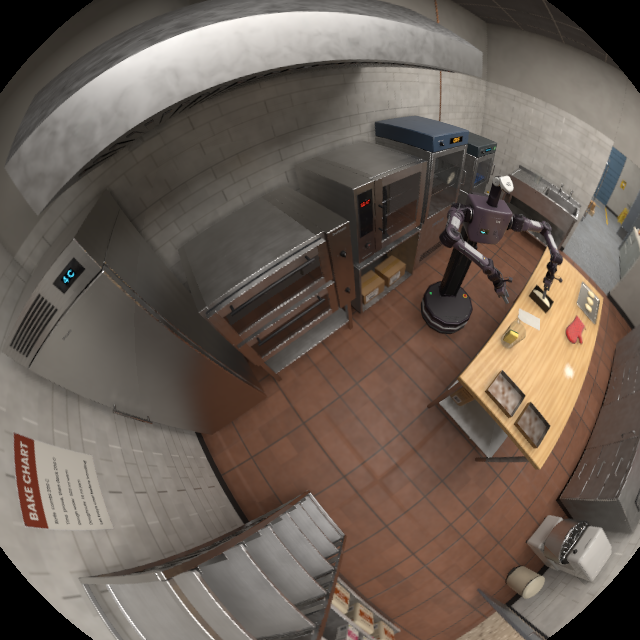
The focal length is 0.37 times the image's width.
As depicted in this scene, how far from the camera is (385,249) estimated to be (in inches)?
72.23

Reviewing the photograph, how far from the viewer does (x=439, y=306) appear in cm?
202.8

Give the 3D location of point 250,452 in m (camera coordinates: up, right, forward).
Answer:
(-1.220, -0.640, 1.876)

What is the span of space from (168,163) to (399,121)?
1924mm

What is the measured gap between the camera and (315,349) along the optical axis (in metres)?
2.314

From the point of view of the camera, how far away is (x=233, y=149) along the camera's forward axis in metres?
1.210

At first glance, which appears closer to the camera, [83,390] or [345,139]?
[83,390]

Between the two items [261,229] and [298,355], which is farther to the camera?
[298,355]

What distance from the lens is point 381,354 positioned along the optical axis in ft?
7.119

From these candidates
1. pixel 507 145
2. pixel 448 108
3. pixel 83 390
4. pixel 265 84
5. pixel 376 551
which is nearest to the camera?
pixel 83 390

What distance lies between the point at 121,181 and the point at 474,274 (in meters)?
3.474

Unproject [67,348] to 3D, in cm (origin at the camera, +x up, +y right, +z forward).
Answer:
(-12.5, -110.7, 60.2)

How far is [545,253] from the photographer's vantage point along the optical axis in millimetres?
1377

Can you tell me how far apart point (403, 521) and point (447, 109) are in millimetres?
4376

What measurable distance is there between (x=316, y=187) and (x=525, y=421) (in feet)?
6.574

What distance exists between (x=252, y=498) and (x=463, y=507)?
1859 mm

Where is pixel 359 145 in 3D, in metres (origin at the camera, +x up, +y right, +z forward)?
(1.487, 0.337, 1.613)

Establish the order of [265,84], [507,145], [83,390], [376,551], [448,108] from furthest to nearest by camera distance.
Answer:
[507,145], [448,108], [376,551], [265,84], [83,390]

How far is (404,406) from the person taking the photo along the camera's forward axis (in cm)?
188.3

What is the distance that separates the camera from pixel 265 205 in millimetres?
1501

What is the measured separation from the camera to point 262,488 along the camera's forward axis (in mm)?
1685

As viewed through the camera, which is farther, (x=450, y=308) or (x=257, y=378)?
(x=257, y=378)

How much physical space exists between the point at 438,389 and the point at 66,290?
8.372 feet
